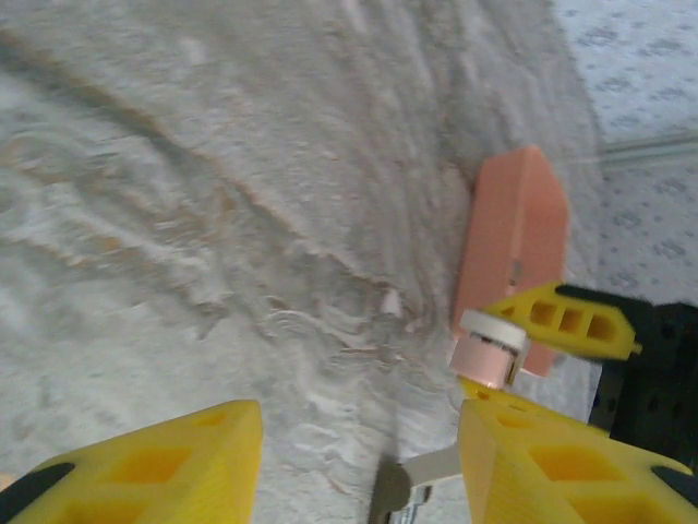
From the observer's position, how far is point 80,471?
6.1cm

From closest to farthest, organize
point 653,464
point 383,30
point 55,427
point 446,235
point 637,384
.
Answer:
point 653,464, point 55,427, point 637,384, point 383,30, point 446,235

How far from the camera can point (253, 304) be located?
0.645 feet

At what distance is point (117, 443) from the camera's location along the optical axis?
0.069 meters

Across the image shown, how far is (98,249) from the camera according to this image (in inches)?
5.78

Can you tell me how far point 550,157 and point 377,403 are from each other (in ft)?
1.347

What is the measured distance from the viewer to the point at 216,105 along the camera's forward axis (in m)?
0.180

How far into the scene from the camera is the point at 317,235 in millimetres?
227

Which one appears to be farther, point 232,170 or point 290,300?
point 290,300

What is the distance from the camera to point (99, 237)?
0.147m

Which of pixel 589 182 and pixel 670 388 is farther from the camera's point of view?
pixel 589 182

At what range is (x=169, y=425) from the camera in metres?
0.076

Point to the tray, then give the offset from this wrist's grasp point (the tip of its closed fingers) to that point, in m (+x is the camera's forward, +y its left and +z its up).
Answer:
(514,234), offset (0.229, -0.119, 0.056)

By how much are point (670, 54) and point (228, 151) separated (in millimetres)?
665

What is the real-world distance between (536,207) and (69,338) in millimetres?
419

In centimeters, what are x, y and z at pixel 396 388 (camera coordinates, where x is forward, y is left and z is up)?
(28.3, -2.8, -8.3)

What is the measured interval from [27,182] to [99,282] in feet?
0.124

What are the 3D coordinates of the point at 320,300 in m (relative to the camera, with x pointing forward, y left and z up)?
(0.229, 0.018, -0.020)
